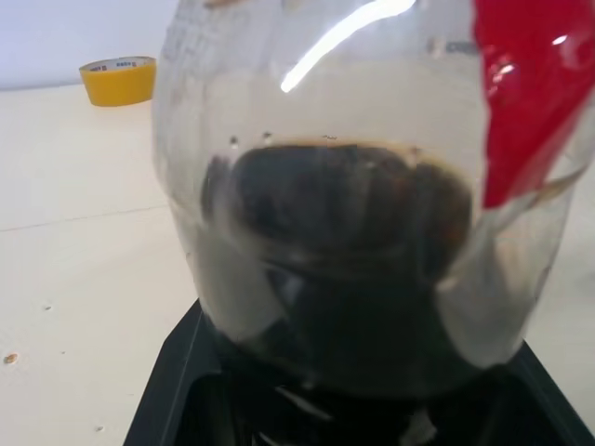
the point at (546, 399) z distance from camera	0.063 meters.
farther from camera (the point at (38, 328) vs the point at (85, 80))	The point at (85, 80).
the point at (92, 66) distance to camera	0.433 meters.
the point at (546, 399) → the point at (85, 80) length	0.473 meters.
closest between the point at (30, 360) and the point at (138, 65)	The point at (30, 360).
